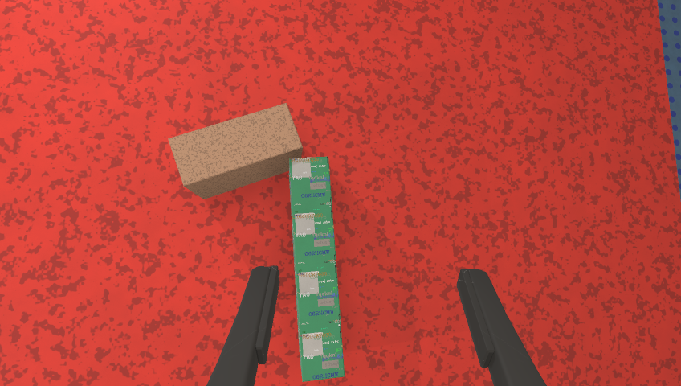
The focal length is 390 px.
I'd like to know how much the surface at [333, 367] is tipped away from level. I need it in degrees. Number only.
0

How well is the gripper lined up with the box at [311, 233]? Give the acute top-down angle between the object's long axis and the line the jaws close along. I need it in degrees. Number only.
85

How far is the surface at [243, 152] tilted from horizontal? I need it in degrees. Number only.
0

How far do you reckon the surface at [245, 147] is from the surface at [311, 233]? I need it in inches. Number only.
4.2

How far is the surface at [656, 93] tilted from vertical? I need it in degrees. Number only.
90

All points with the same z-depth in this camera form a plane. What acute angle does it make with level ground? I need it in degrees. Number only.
12

